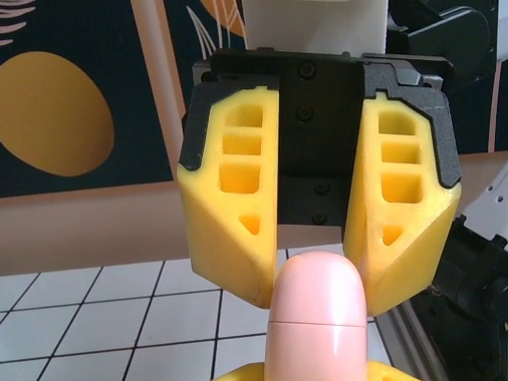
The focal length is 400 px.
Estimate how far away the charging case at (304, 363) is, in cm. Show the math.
Physical size ≈ 1.9 cm
Edge pixels: (265, 363), (366, 363)
Size in pixels = 366 - 265 = 101 px
Distance = focal length × physical size / size in pixels = 400 × 1.9 / 101 = 7.5 cm
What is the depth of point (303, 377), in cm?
7.0
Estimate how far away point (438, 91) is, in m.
0.125
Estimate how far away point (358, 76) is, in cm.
13.7
